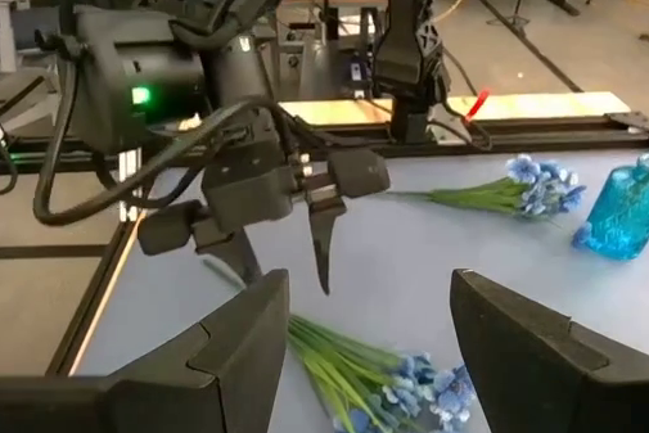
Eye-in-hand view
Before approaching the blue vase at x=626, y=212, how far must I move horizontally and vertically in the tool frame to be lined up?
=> 278 mm to the right and 86 mm down
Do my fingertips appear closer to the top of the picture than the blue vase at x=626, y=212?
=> no
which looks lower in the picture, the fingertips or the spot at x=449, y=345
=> the spot at x=449, y=345
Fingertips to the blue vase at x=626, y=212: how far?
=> 419 mm
